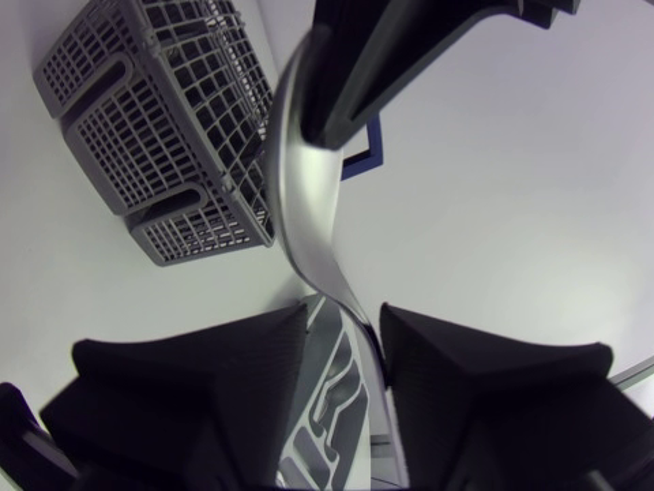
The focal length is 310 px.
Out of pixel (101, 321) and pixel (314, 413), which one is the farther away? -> pixel (314, 413)
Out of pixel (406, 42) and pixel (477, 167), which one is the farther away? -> pixel (477, 167)
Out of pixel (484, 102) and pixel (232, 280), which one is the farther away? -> pixel (484, 102)
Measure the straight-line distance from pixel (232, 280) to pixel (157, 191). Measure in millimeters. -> around 188mm
